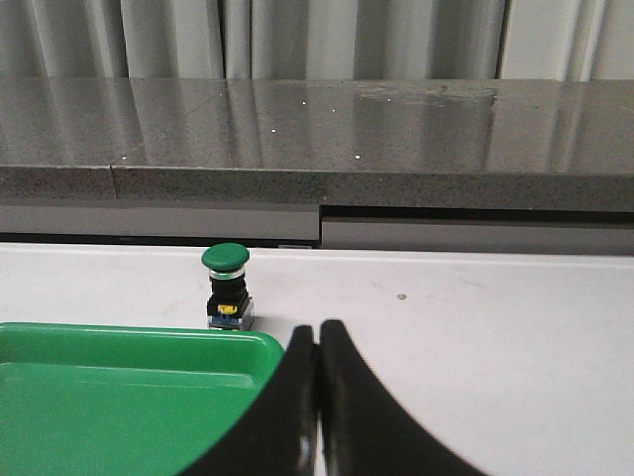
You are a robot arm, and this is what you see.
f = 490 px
Operator: Taking the green tray seen at 100,401 as the fixed target, in which direction, right or left, must the green cap seen at 225,257 travel within the frame?
Robot: left
Operator: In the image, which vertical direction moves the gripper toward the green tray seen at 100,401?
Robot: down
